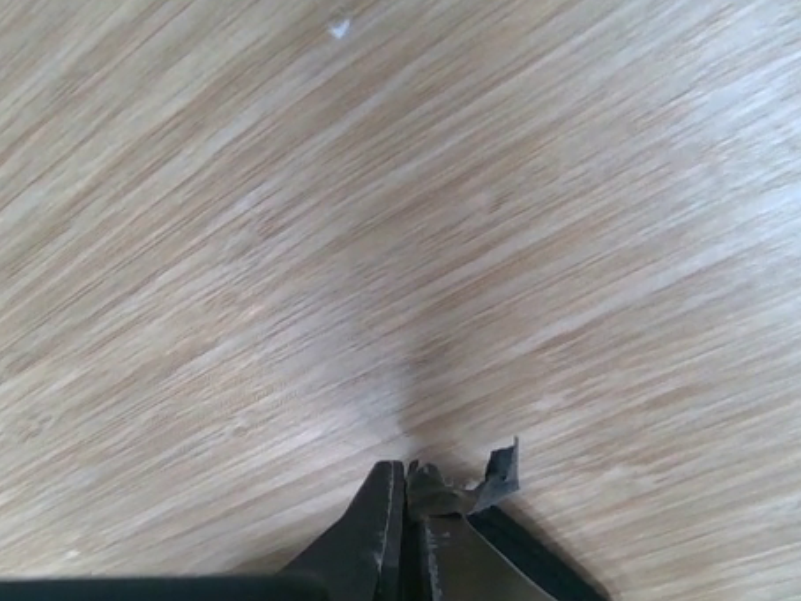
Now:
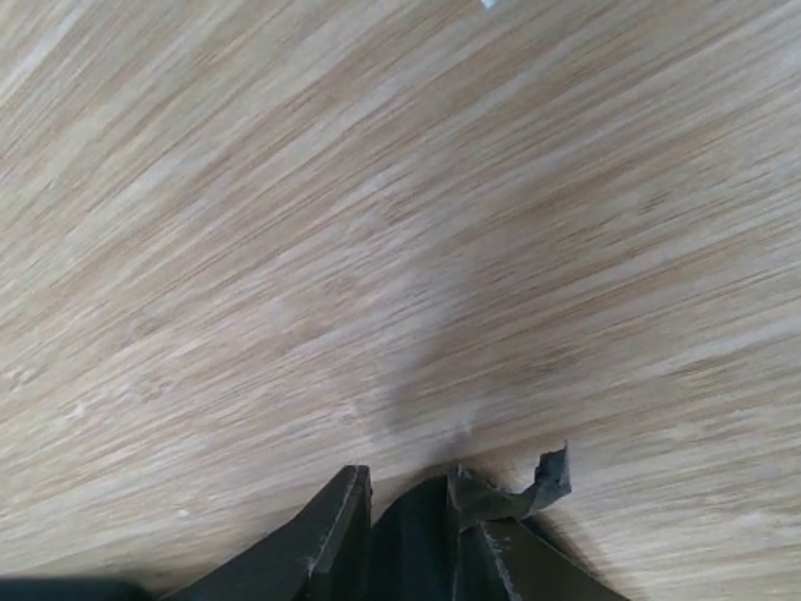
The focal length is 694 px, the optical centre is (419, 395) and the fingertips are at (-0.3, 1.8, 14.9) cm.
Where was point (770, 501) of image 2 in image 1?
[627, 455]
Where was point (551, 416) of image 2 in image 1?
[433, 403]
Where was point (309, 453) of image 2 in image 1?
[203, 472]
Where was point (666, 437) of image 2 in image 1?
[534, 410]
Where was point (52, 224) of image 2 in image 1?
out of view
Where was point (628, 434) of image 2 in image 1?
[503, 411]
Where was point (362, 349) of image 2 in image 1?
[248, 361]
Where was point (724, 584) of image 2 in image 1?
[599, 536]
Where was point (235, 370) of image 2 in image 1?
[119, 397]
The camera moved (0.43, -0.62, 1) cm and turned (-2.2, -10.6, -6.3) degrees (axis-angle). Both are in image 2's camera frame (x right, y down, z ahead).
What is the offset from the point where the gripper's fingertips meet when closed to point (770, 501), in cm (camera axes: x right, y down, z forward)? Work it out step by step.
Match in image 1: (627, 455)
Lens distortion: small
Corrected for the turn = (627, 455) rotated by (2.2, 10.6, 6.3) degrees = (768, 463)
Disparity in y = 463 - 501 = -38 px
Pixels from centre = 463 - 395 = 68 px
Depth = (focal length * move down - pixels from centre * move ahead) / disparity = (694 * (-0.62) - 68 * 1) / (-38) = (-430.28 - 68) / (-38) = -498.28 / (-38) = 13.1 cm
Right of the camera = (x - centre x) * depth / focal length = (770 - 419) * 13.1 / 694 = 6.6 cm
Down from the camera = (y - centre y) * depth / focal length = (501 - 395) * 13.1 / 694 = 2.0 cm
Offset = (right, down, depth) - fingertips = (6.6, 2.0, 13.1) - (-0.3, 1.8, 14.9) = (6.9, 0.2, -1.8) cm
Would closing now pinch that exact spot? no
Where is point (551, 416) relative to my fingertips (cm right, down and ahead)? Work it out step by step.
Match in image 1: (433, 403)
Lens distortion: small
Corrected for the turn = (433, 403) rotated by (2.2, 10.6, 6.3) degrees = (564, 385)
Disparity in y = 385 - 416 = -31 px
Pixels from centre = 385 - 395 = -10 px
Depth = (focal length * move down - pixels from centre * move ahead) / disparity = (694 * (-0.62) - (-10) * 1) / (-31) = (-430.28 - (-10)) / (-31) = -420.28 / (-31) = 13.6 cm
Right of the camera = (x - centre x) * depth / focal length = (551 - 419) * 13.6 / 694 = 2.6 cm
Down from the camera = (y - centre y) * depth / focal length = (416 - 395) * 13.6 / 694 = 0.4 cm
Offset = (right, down, depth) - fingertips = (2.6, 0.4, 13.6) - (-0.3, 1.8, 14.9) = (2.9, -1.4, -1.3) cm
Would closing now pinch that exact spot? no
